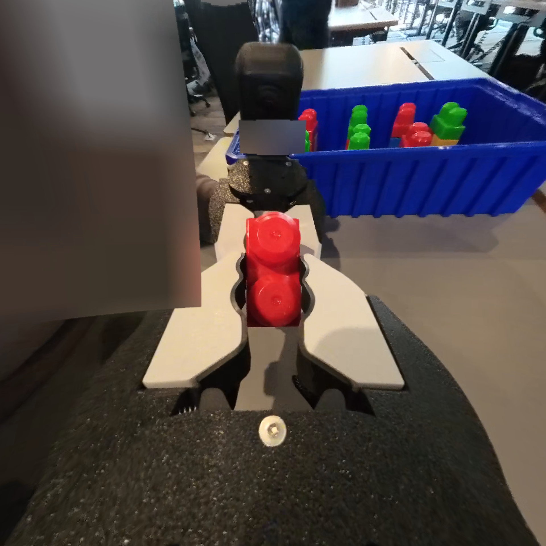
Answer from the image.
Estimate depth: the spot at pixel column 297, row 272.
The depth is 12.3 centimeters.
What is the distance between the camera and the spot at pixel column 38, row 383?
I'd estimate 22.4 centimeters.
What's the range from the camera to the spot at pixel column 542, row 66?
It's about 257.3 centimeters away.
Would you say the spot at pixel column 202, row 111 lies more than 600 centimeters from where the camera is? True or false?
false
